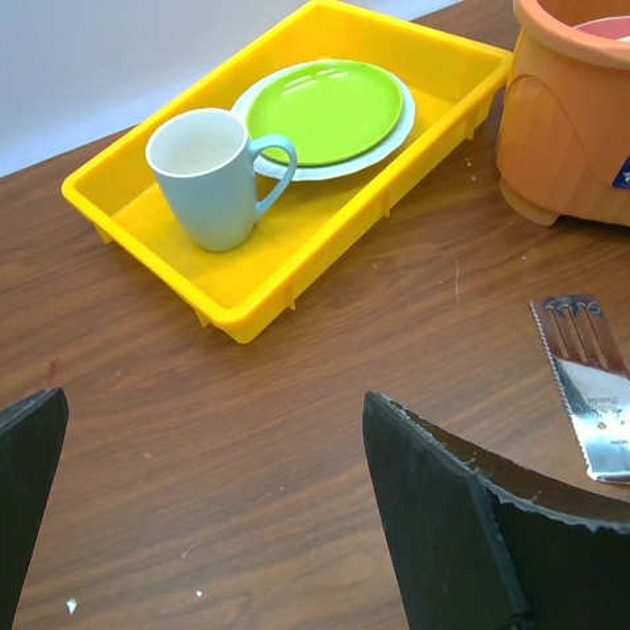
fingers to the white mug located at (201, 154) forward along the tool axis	30.4 centimeters.
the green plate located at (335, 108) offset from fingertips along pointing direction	40.1 centimeters.
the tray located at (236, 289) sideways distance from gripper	0.7 centimeters right.
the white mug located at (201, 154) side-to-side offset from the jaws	2.2 centimeters left.
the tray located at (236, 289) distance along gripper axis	23.7 centimeters.
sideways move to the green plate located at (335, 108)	10.3 centimeters right.
